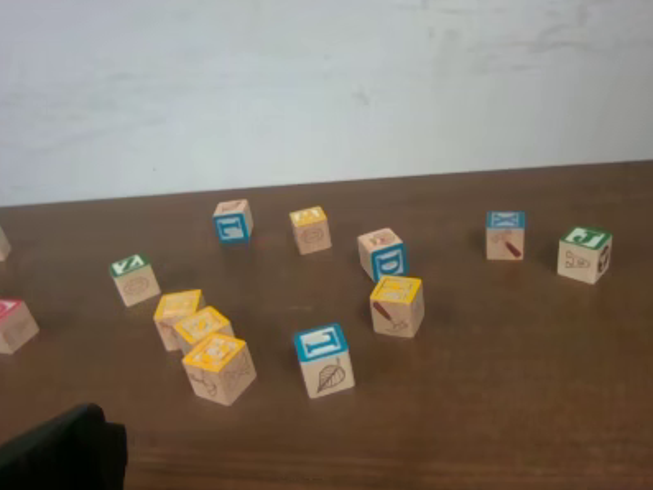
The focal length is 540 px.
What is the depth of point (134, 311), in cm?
45.1
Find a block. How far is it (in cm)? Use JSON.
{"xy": [323, 355], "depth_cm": 32.9}
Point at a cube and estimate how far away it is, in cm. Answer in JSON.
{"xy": [583, 265], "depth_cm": 41.4}
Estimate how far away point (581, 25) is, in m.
0.545
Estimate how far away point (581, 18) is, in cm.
54.2
